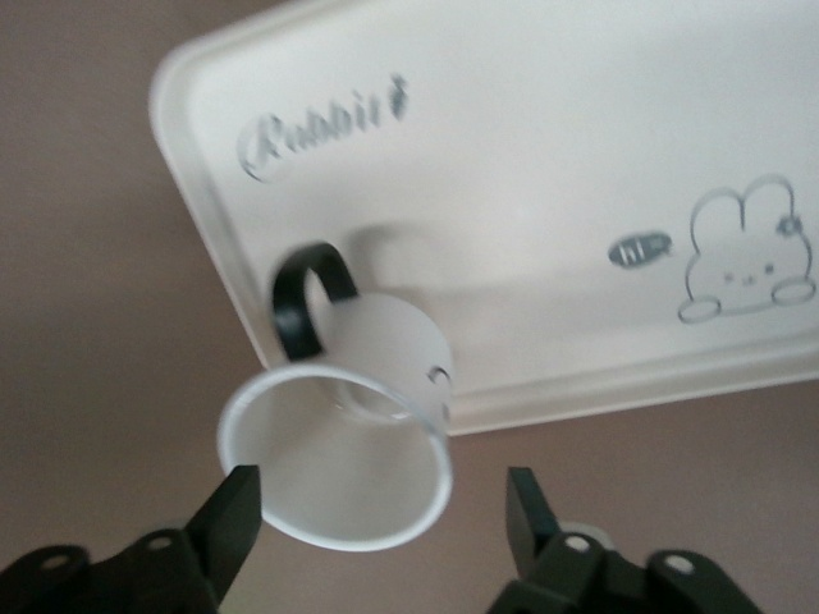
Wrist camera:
Prompt: Is the 0.03 m finger gap too small to fit the cup?
a: Yes
b: No
Response: a

Prompt: When the cup is moved to the tray located at (581, 179), does it go right or left in the photo?
a: right
b: left
Response: a

Prompt: To get to the tray located at (581, 179), what vertical direction in the photo does the cup need to move in?
a: down
b: up
Response: b

